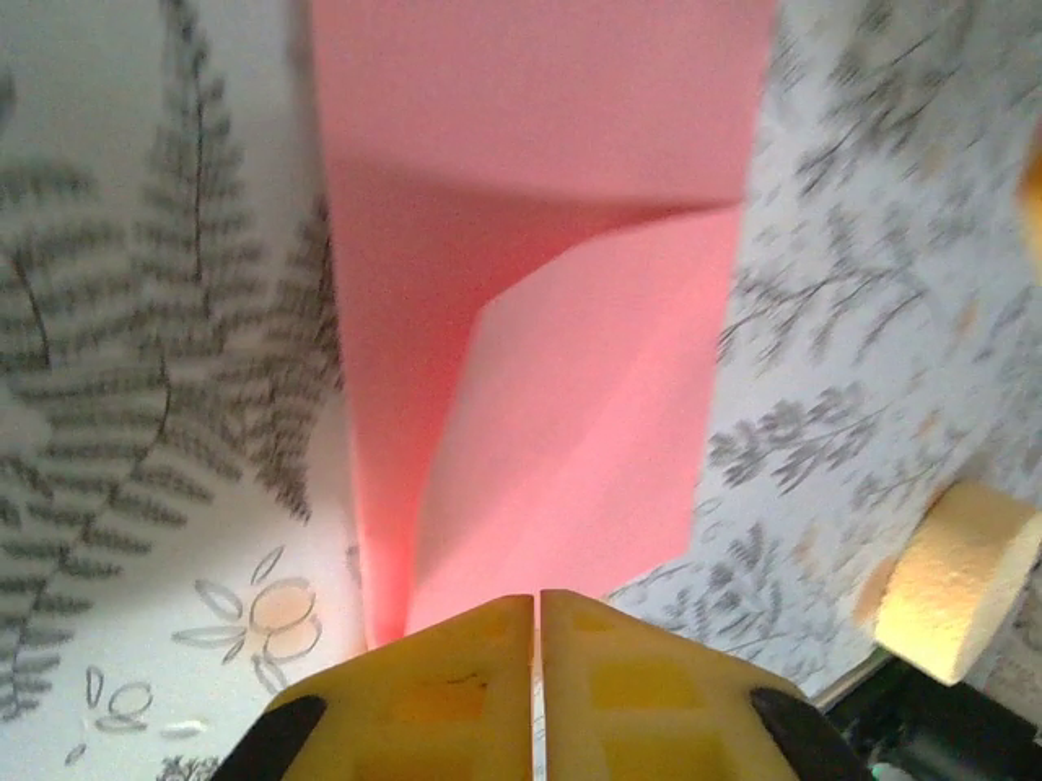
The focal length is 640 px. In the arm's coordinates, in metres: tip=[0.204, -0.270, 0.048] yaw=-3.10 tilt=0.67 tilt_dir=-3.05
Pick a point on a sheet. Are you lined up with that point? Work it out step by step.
Sheet: pixel (554, 326)
Going straight down, the gripper lands at: (421, 518)
Gap right in the picture ≈ 0.031 m
Gap up in the picture ≈ 0.031 m
Picture right, in the arm's axes = (cos(yaw), sin(yaw)) = (cos(-3.10), sin(-3.10)) = (-0.999, -0.042)
Picture up, in the arm's axes = (-sin(yaw), cos(yaw)) = (0.042, -0.999)
Move = gap right · picture right + gap up · picture up = 0.031 · (-0.999, -0.042) + 0.031 · (0.042, -0.999) = (-0.030, -0.032) m
Target = tip + move = (0.204, -0.270) + (-0.030, -0.032) = (0.174, -0.302) m
Length of the move = √((-0.030)² + (-0.032)²) = 0.044 m
Lined up (within 0.02 m)? 0.044 ≥ 0.02, so no
